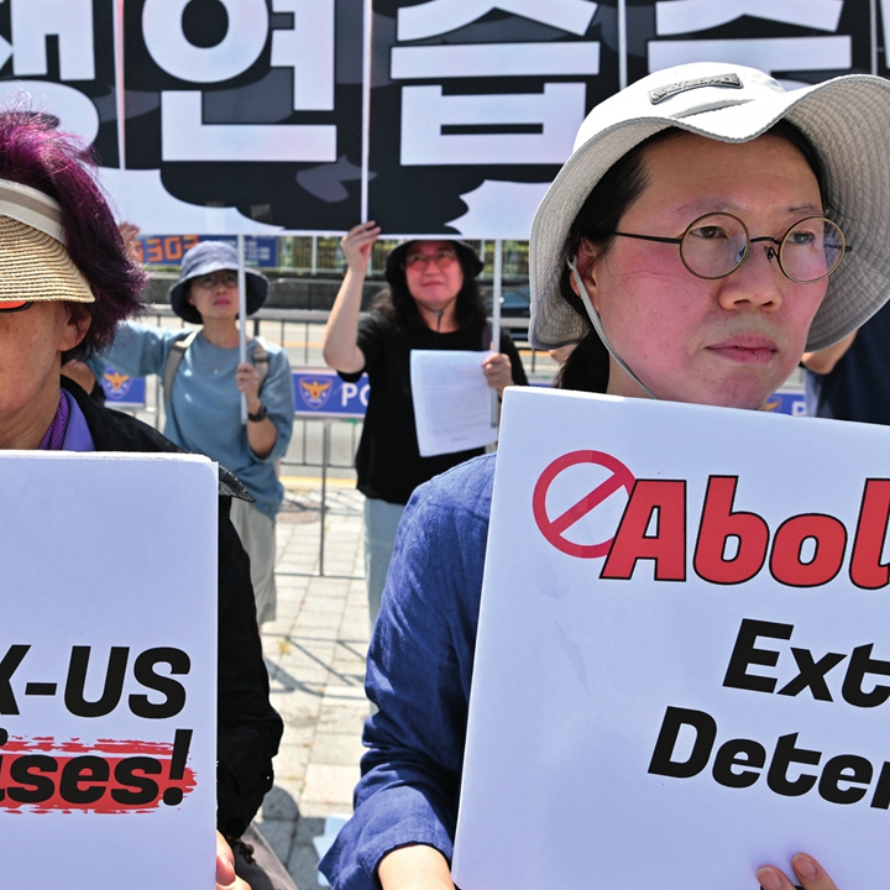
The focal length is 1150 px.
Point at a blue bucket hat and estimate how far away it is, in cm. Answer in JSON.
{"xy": [207, 266], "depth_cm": 331.2}
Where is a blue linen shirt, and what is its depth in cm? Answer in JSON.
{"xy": [213, 402], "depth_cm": 329.9}
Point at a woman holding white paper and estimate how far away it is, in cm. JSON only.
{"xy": [387, 359], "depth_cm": 310.5}
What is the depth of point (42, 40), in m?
2.87
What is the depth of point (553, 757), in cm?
130.1
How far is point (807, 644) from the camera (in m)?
1.28
